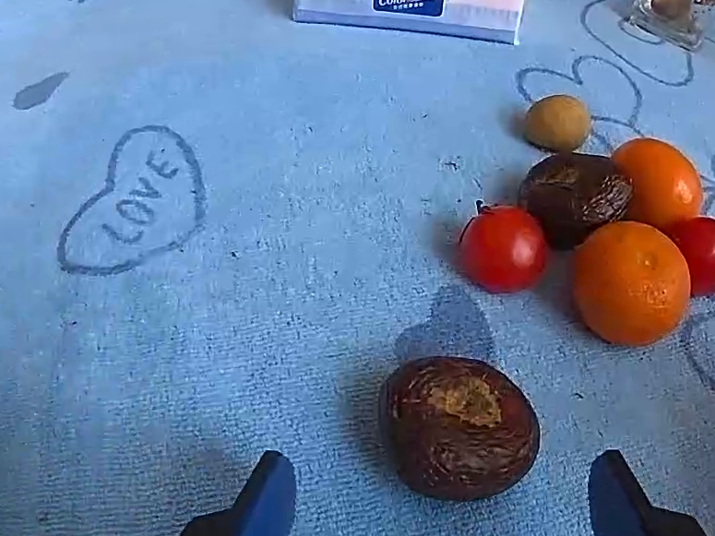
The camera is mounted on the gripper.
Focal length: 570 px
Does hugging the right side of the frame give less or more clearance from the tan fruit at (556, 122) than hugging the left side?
less
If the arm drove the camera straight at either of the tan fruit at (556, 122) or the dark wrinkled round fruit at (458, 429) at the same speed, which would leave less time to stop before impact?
the dark wrinkled round fruit
